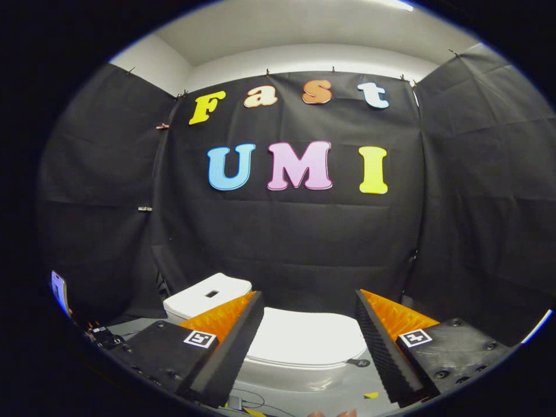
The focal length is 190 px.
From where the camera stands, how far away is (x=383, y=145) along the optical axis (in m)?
0.920

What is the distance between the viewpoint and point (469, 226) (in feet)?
1.651

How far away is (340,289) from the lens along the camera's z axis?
1013 millimetres

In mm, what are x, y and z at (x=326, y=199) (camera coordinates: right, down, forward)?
(267, -58, 1012)

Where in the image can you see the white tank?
(207, 295)

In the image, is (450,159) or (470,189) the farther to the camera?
(450,159)

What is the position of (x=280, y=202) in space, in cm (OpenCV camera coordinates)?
(1.4, -4.0, 107.7)

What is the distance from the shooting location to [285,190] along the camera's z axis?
1.068 meters

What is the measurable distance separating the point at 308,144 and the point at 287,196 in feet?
1.225

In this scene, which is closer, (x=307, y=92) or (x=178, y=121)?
(x=307, y=92)

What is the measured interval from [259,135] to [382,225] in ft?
3.208

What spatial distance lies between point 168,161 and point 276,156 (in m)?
0.908

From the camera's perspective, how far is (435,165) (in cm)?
74.3

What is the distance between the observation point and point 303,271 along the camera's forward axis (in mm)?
1064

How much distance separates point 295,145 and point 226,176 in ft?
1.601

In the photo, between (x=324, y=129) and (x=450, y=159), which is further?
(x=324, y=129)

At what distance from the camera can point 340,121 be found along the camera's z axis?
985 millimetres

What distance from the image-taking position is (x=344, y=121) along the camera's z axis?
0.979 m
